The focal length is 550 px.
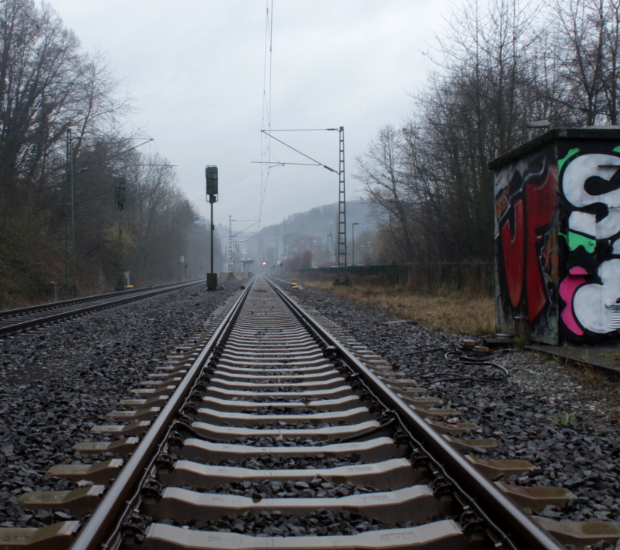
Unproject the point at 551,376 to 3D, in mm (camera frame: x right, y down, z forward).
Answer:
(2427, 1023, 5495)

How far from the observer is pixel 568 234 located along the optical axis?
622 centimetres

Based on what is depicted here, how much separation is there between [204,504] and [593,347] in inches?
213

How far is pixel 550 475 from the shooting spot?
117 inches

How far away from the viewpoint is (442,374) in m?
5.78

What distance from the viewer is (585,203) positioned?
6252 millimetres

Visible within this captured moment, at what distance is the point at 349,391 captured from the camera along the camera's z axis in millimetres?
4733

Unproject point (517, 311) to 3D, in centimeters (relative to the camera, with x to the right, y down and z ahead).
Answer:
(285, 49, 747)

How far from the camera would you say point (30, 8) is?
25373mm

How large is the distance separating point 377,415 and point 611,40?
16100 millimetres

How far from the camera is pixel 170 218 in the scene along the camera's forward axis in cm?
6120

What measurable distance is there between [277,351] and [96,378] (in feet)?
7.37

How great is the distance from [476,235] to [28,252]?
16963 millimetres

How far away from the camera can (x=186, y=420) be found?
144 inches

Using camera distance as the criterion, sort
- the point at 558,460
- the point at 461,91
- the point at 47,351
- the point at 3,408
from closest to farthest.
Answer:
the point at 558,460
the point at 3,408
the point at 47,351
the point at 461,91

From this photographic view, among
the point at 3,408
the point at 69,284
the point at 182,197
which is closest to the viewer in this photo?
the point at 3,408

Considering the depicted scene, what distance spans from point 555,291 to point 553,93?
42.1 feet

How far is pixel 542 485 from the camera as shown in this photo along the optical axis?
113 inches

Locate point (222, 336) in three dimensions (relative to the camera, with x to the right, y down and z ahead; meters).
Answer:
(-1.27, 0.89, 7.91)

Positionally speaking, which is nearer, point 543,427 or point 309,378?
point 543,427

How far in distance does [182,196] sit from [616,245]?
68.7 meters

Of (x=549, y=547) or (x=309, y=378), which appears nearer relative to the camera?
(x=549, y=547)

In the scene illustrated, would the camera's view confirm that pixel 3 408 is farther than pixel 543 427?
Yes
